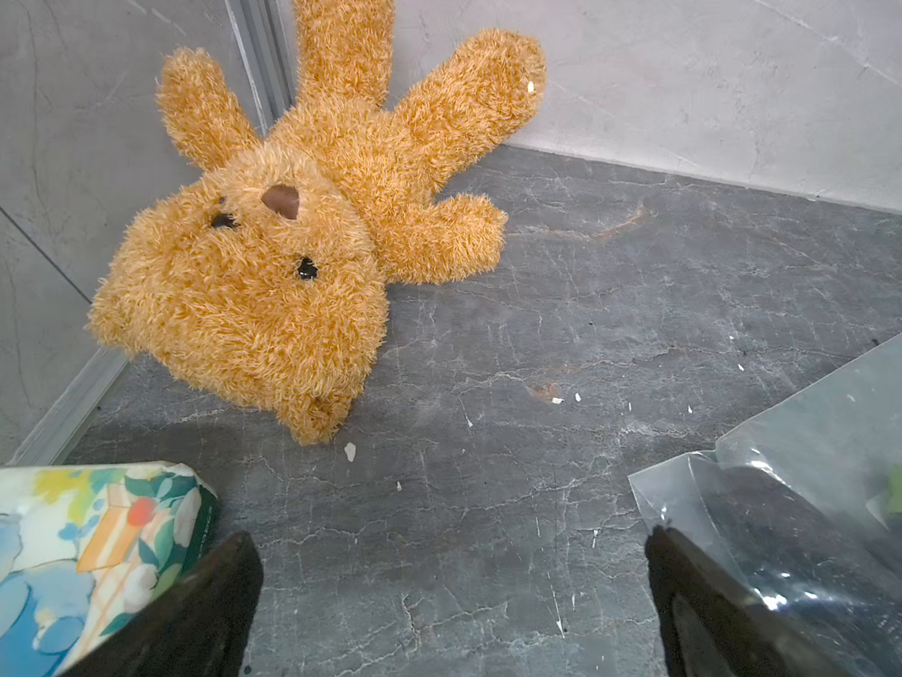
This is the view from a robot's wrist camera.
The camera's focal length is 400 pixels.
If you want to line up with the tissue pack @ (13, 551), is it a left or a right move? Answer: left
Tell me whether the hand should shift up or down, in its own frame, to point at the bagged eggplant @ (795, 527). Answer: down
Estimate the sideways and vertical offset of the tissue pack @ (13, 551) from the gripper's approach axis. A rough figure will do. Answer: left by 0.16 m and down by 0.04 m
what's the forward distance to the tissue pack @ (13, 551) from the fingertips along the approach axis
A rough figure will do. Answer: 0.03 m
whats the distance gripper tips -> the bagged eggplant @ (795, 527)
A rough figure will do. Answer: 0.22 m
